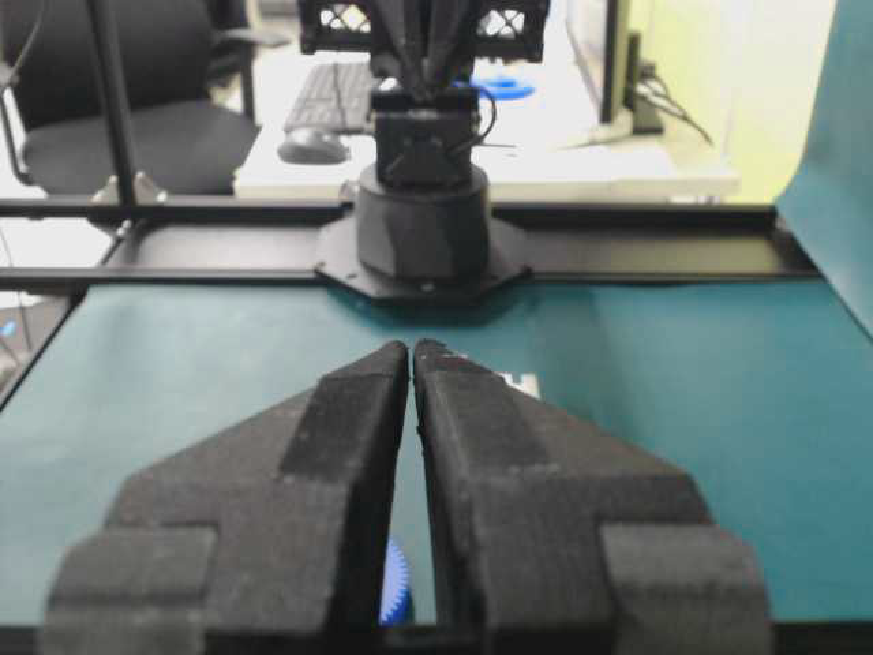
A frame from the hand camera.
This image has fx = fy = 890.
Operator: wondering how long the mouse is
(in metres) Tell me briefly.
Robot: At its longest, the mouse measures roughly 0.075 meters.
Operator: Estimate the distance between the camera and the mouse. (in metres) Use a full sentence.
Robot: The mouse has a depth from the camera of 1.038 meters.
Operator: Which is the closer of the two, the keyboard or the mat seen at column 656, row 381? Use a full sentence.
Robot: The nearer to the camera, of the keyboard and the mat, is the mat.
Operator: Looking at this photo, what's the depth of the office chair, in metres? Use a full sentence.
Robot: The office chair has a depth from the camera of 1.742 meters.
